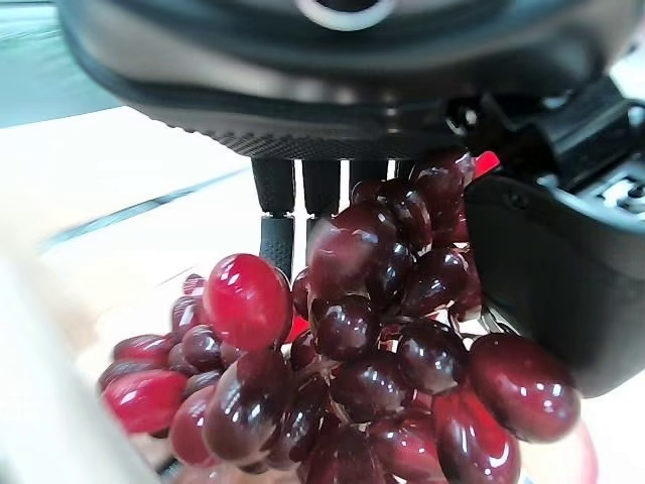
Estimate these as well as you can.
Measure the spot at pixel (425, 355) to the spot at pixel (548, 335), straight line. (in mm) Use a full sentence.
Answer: The estimated distance from the spot at pixel (548, 335) to the spot at pixel (425, 355) is 25 mm.
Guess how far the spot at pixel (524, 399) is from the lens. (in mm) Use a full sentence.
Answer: Along the camera's viewing axis, the spot at pixel (524, 399) is 60 mm out.
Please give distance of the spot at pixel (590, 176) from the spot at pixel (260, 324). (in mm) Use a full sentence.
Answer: Going straight from the spot at pixel (590, 176) to the spot at pixel (260, 324) covers 72 mm.
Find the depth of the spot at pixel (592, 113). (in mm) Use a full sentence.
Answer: The spot at pixel (592, 113) sits 50 mm from the camera.
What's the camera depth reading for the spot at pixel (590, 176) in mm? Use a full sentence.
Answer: Measured from the camera, the spot at pixel (590, 176) is 52 mm away.
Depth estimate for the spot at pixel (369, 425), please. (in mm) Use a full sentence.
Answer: The picture puts the spot at pixel (369, 425) at a depth of 76 mm.
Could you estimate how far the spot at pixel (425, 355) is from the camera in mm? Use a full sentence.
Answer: Measured from the camera, the spot at pixel (425, 355) is 69 mm away.
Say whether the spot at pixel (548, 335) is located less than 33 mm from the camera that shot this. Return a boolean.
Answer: False
